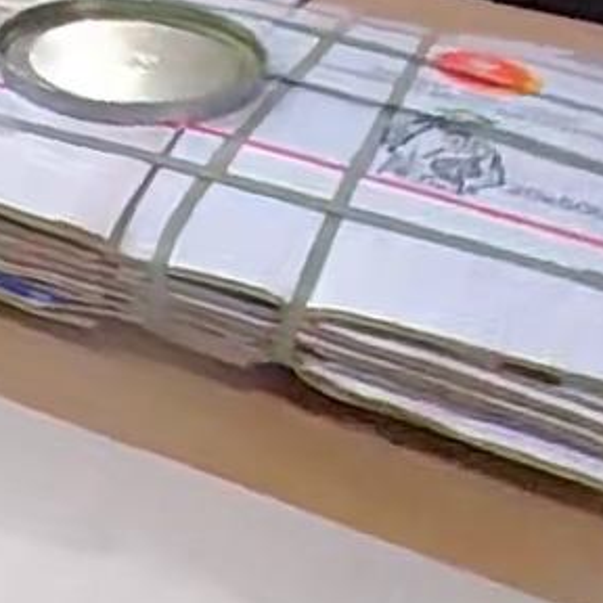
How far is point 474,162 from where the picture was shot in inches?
28.66

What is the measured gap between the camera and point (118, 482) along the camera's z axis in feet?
1.93

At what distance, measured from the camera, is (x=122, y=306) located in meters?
0.66

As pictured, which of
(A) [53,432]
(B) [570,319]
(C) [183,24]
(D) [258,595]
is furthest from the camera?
(C) [183,24]

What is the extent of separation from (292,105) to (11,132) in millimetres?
177

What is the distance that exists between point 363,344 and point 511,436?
90 mm

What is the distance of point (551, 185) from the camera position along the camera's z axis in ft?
2.34

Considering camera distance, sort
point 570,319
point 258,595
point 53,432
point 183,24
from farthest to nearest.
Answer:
1. point 183,24
2. point 570,319
3. point 53,432
4. point 258,595

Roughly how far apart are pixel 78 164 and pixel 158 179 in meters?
0.05

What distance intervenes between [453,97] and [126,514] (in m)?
0.38

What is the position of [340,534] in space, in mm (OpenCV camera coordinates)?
(19, 113, 581)

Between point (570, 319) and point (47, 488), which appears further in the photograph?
point (570, 319)

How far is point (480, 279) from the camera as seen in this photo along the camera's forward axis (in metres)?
0.67

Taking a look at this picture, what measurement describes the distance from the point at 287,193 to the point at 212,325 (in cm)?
8.6

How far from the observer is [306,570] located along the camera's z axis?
0.56 m

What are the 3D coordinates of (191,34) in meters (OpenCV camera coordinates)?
(-0.072, -0.175, 0.795)

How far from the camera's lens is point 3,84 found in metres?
0.71

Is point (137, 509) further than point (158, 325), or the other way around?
point (158, 325)

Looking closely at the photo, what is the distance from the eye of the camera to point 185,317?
649 mm

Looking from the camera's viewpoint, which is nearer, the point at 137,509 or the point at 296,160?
the point at 137,509

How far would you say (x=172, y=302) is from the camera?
644 millimetres

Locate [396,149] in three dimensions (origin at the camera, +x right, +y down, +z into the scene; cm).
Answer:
(5.6, -9.0, 72.6)

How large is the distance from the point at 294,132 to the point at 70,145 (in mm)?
137
